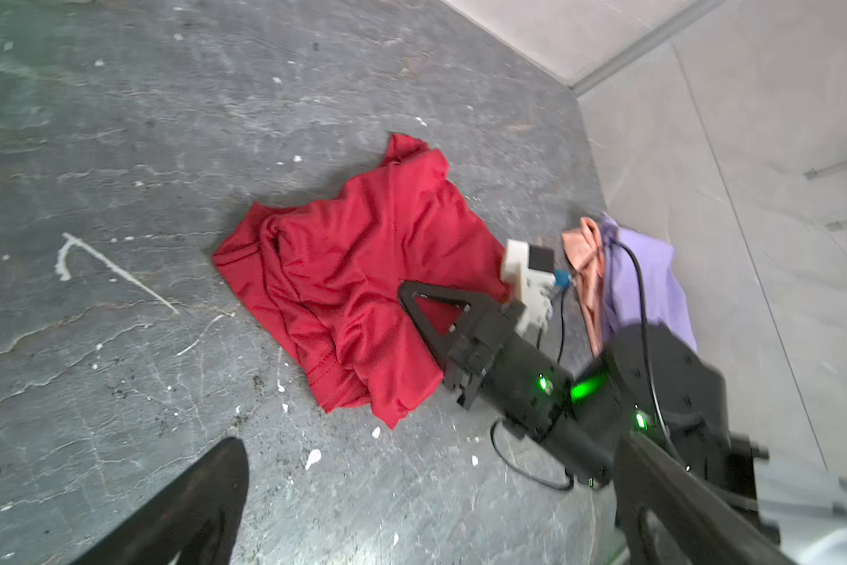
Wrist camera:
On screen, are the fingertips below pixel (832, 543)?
No.

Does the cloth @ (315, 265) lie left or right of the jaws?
Left.

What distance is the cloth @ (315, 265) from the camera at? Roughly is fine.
290 mm.

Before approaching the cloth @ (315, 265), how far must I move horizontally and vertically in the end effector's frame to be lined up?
Left 88 mm and down 53 mm.

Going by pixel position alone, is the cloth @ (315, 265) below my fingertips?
No.

